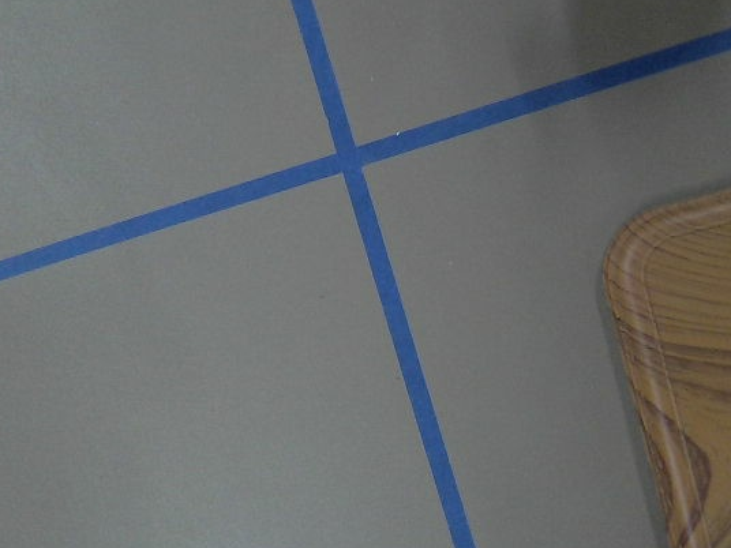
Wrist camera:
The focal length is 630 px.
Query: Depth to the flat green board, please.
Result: Not in view.
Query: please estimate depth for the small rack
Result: Not in view.
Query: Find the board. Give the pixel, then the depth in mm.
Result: (723, 387), 287 mm
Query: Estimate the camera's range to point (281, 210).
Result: 320 mm.
